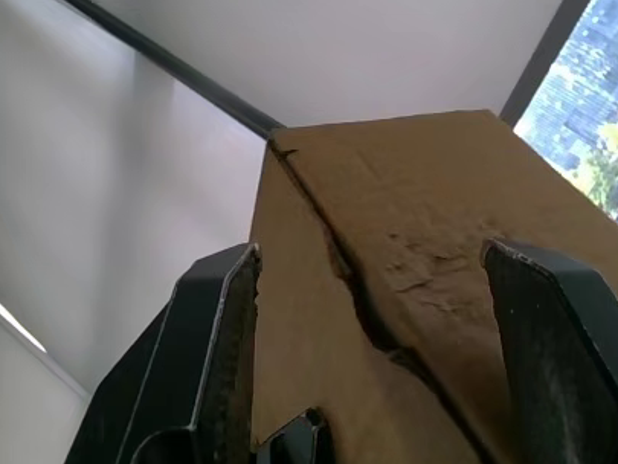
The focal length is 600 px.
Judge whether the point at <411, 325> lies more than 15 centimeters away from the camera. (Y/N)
N
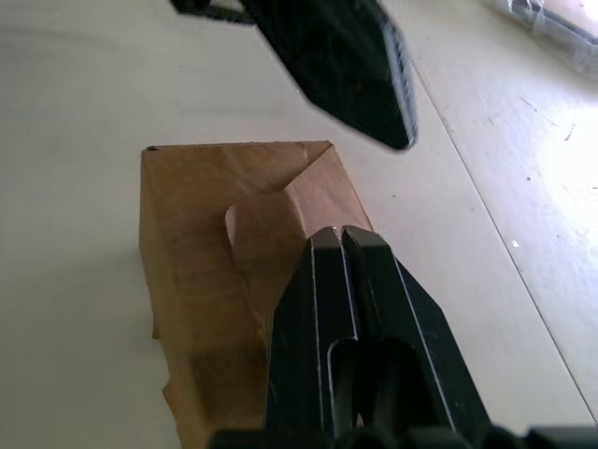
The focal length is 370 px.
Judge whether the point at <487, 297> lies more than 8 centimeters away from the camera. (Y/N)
Y
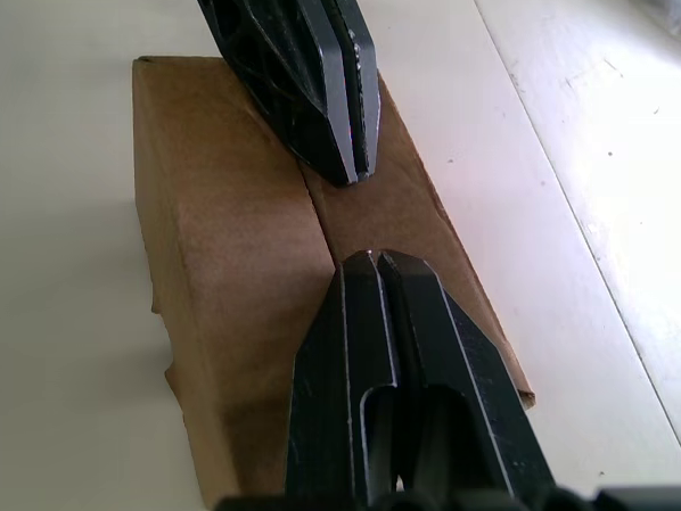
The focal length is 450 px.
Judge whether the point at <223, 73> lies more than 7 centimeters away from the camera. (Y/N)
Y
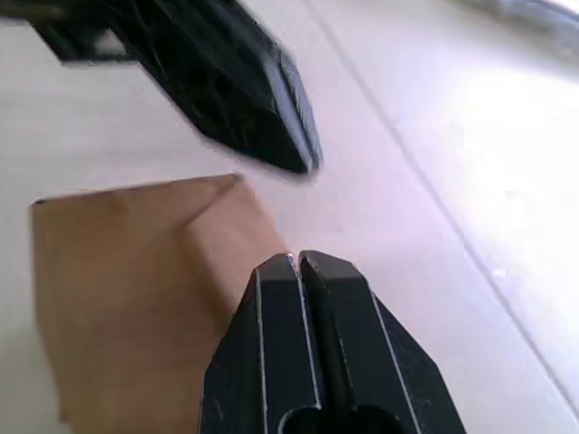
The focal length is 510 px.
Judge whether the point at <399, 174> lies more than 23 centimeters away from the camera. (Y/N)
Y
